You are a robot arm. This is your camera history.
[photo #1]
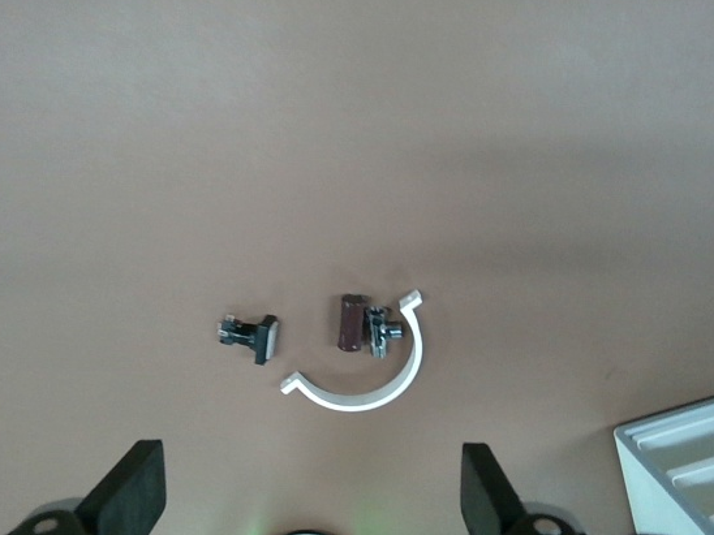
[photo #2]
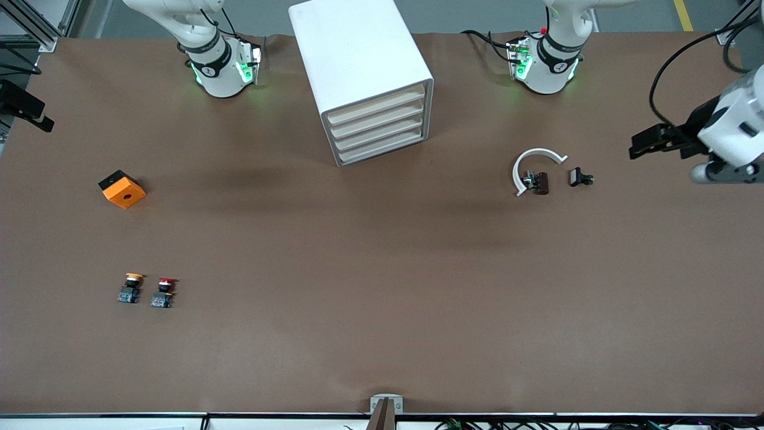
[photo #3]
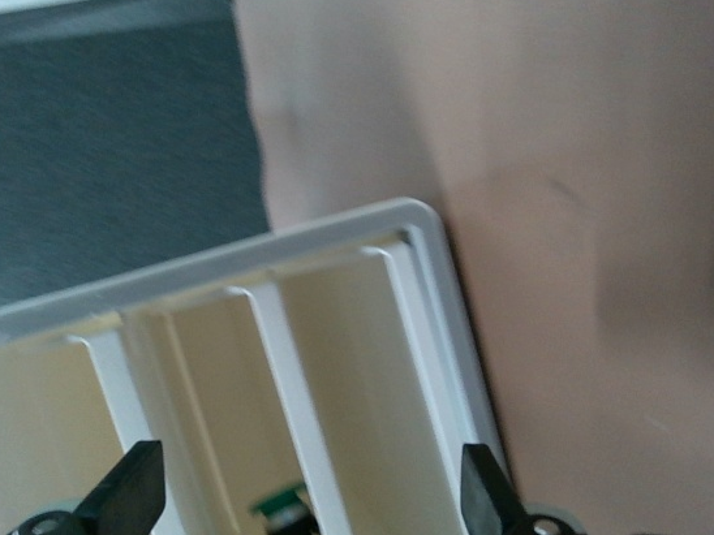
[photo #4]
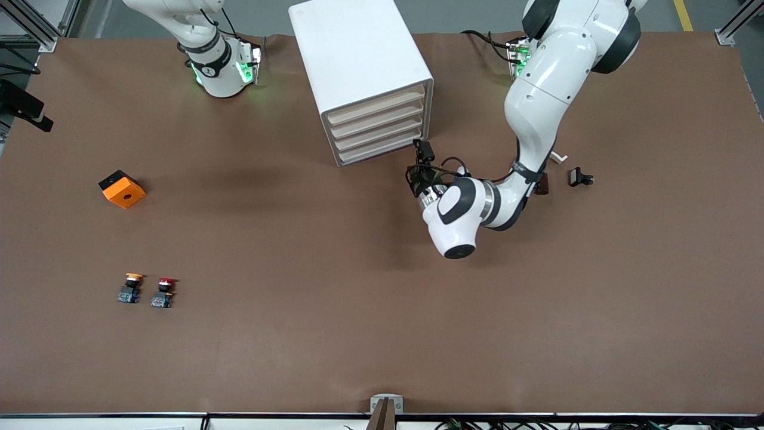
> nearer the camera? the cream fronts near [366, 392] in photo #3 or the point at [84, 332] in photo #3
That would be the point at [84, 332] in photo #3.
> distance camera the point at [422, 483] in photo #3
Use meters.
It's about 0.267m away.
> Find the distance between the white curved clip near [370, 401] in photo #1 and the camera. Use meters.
Depth: 0.609m.
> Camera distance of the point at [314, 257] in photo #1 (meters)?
0.569m from the camera.
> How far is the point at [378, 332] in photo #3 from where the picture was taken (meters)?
I'd say 0.255m.
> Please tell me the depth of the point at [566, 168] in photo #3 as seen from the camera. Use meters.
I'd estimate 0.165m.
